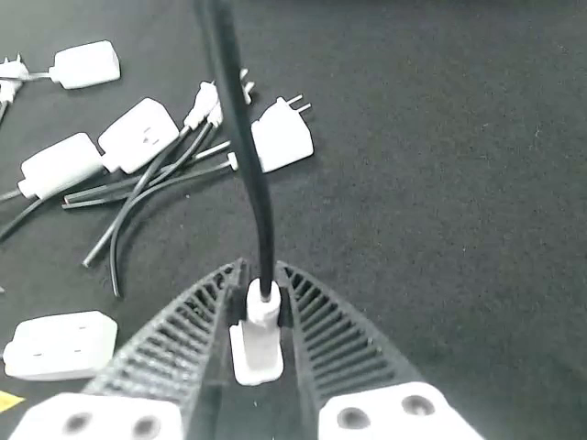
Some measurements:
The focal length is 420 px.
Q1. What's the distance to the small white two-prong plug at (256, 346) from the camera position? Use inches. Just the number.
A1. 5.2

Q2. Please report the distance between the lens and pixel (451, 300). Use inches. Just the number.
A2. 8.4

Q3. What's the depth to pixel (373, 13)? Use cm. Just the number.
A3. 35.4

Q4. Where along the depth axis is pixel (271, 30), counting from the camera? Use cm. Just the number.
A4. 36.0

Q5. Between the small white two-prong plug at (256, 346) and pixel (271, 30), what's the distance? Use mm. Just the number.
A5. 304

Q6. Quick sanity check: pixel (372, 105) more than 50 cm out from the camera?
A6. no

